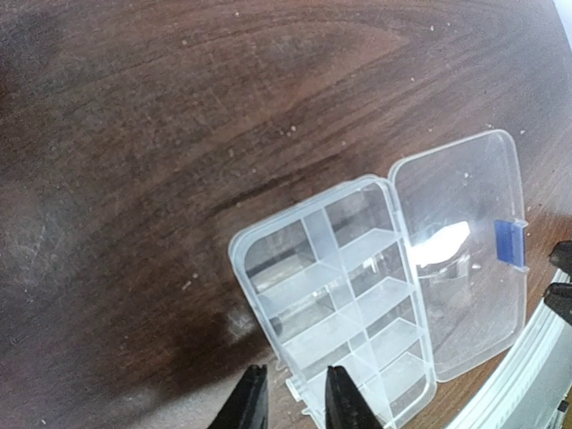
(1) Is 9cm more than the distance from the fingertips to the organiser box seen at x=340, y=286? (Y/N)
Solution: Y
